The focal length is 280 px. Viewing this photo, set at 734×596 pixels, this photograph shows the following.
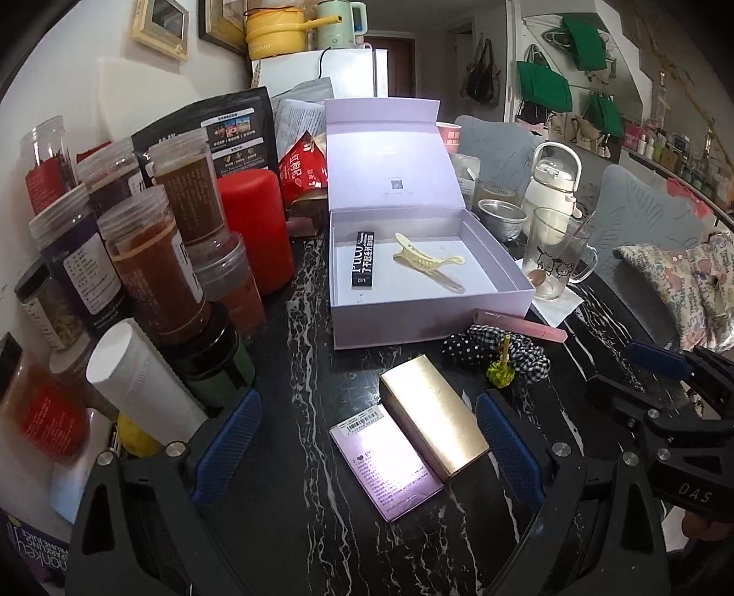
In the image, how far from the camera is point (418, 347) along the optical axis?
28.6cm

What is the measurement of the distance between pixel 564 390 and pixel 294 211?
1.513ft

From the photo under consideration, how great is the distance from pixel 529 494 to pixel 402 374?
0.529 feet

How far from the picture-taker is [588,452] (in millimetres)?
177

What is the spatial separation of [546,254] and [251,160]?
0.420 meters

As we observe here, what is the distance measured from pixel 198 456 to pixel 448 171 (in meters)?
0.505

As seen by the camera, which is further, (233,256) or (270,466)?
(233,256)

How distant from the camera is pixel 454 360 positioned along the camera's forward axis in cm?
26.5

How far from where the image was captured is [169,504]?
4.4 cm

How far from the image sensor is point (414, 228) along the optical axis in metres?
0.436

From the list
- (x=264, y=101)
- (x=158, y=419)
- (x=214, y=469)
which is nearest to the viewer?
(x=214, y=469)

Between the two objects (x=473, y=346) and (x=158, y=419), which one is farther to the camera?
(x=473, y=346)

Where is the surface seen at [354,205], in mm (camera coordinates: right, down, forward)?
(-17, -159, 407)

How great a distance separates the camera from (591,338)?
279mm

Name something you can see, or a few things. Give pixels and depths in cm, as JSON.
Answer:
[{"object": "gold box", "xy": [434, 428], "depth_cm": 18.3}, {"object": "black stick-shaped pack", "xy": [363, 266], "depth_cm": 35.7}, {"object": "flat lilac packet", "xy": [385, 463], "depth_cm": 18.5}, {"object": "black marble table", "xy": [293, 527], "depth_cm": 15.9}, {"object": "red canister", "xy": [257, 229], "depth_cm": 29.3}]

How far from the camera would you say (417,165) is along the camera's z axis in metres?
0.432

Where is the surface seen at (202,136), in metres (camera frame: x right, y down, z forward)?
(-0.140, -0.150, 0.179)

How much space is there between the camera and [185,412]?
179mm
